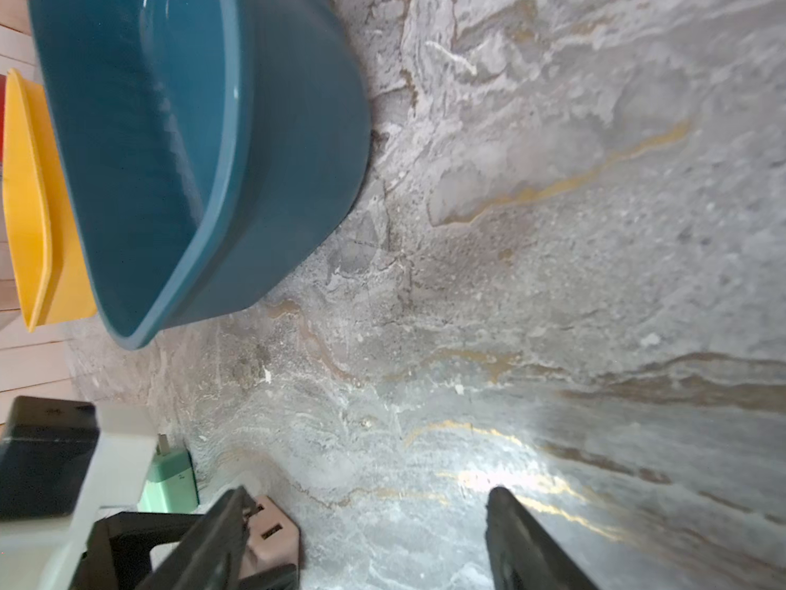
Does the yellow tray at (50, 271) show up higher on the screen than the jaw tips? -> Yes
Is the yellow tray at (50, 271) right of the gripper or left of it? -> Left
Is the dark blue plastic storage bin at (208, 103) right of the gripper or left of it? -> Left
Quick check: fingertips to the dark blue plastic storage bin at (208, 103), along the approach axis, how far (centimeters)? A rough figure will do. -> 18 cm
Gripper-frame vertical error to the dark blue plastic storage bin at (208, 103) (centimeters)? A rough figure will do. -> Up: 10 cm
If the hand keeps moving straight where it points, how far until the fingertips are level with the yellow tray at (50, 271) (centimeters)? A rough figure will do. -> 19 cm
